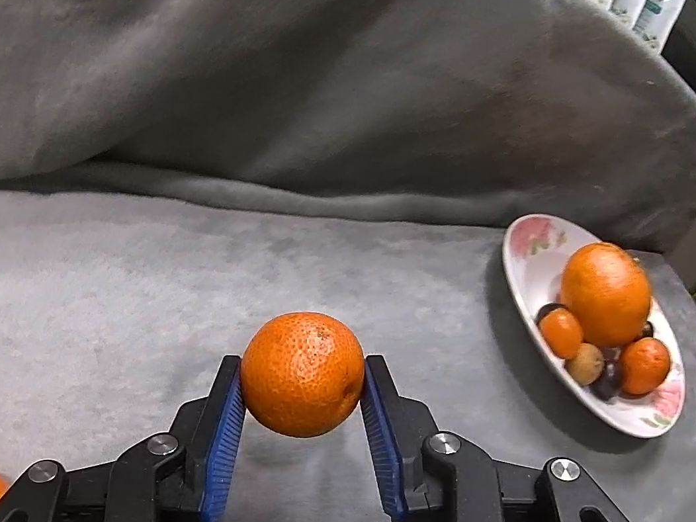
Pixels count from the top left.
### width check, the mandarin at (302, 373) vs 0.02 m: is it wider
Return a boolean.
True

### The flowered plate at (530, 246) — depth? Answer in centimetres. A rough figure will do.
25

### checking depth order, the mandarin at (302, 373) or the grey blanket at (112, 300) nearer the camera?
mandarin

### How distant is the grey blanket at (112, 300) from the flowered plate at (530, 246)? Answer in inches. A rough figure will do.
10

